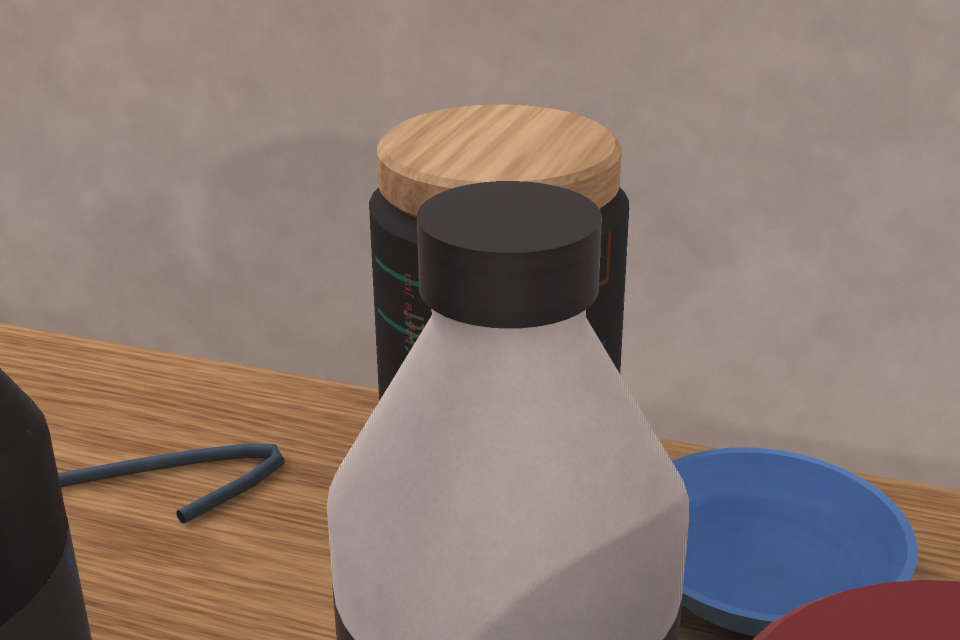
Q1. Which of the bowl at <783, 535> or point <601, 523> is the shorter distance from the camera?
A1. point <601, 523>

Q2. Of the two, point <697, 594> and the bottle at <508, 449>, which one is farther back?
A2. point <697, 594>

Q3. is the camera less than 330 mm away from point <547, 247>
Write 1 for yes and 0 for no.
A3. 1

